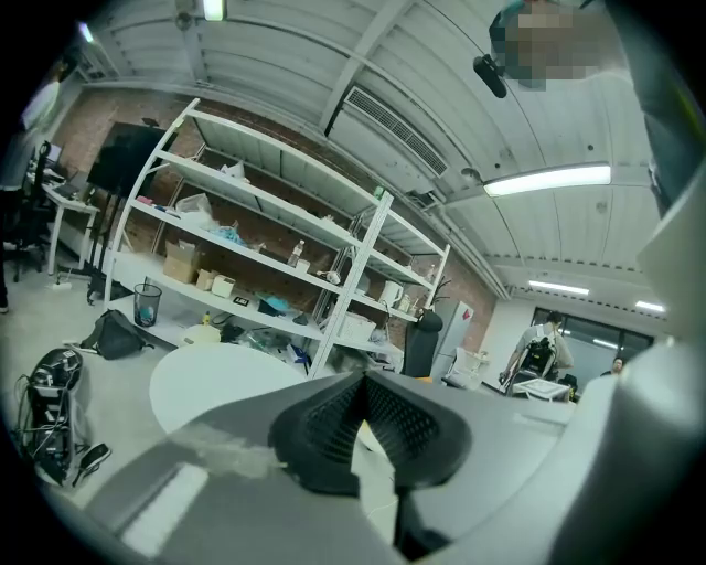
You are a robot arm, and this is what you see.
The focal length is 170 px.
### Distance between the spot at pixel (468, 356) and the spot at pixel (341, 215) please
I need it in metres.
approximately 3.625 metres

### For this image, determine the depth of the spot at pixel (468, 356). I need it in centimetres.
approximately 297.6 centimetres

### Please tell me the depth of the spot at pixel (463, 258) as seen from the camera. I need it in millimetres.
approximately 2947 millimetres

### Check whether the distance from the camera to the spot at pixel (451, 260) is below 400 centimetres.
yes

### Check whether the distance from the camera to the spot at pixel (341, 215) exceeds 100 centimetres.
yes

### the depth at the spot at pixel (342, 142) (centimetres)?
approximately 155.1 centimetres

